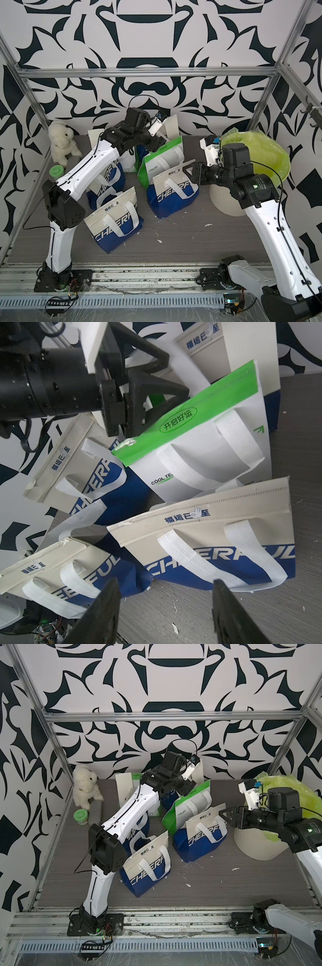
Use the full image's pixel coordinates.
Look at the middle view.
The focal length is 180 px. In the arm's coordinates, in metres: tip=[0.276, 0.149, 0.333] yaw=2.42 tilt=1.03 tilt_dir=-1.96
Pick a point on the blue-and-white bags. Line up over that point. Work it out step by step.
Blue-and-white bags: pixel (215, 561)
Where the gripper would land: (250, 587)
Gap right in the image ≈ -0.016 m
Gap up in the image ≈ 0.026 m
Image right, in the arm's axes = (cos(yaw), sin(yaw)) = (cos(2.42), sin(2.42)) = (-0.751, 0.661)
Image up, in the arm's axes = (-sin(yaw), cos(yaw)) = (-0.661, -0.751)
Move = gap right * image right + gap up * image up = -0.016 * (-0.751, 0.661) + 0.026 * (-0.661, -0.751) = (-0.005, -0.030) m
Goal = tip + move = (0.276, 0.149) + (-0.005, -0.030) = (0.271, 0.119) m
Distance to move = sqrt((-0.005)^2 + (-0.030)^2) = 0.030 m
Lined up before the move (within 0.02 m)? 0.030 >= 0.02, so no
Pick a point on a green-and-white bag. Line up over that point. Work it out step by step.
Green-and-white bag: pixel (201, 453)
Where the gripper would land: (250, 587)
Gap right in the image ≈ -0.006 m
Gap up in the image ≈ 0.144 m
Image right, in the arm's axes = (cos(yaw), sin(yaw)) = (cos(2.42), sin(2.42)) = (-0.751, 0.661)
Image up, in the arm's axes = (-sin(yaw), cos(yaw)) = (-0.661, -0.751)
Move = gap right * image right + gap up * image up = -0.006 * (-0.751, 0.661) + 0.144 * (-0.661, -0.751) = (-0.091, -0.112) m
Goal = tip + move = (0.276, 0.149) + (-0.091, -0.112) = (0.185, 0.037) m
Distance to move = sqrt((-0.091)^2 + (-0.112)^2) = 0.144 m
Lined up before the move (within 0.02 m)? 0.144 >= 0.02, so no
